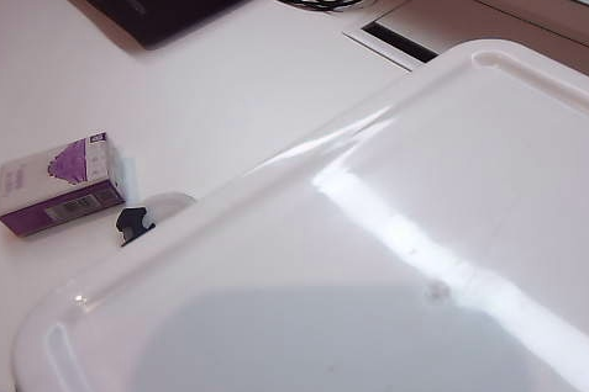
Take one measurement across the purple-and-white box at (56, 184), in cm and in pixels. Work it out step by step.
True size ≈ 5.1 cm
Opposite edges: (46, 152), (67, 219)
Apparent size = sqrt((67 - 46)^2 + (219 - 152)^2) = 70 px
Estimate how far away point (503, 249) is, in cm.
15.9
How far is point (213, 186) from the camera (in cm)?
39.2
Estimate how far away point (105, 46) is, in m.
0.533
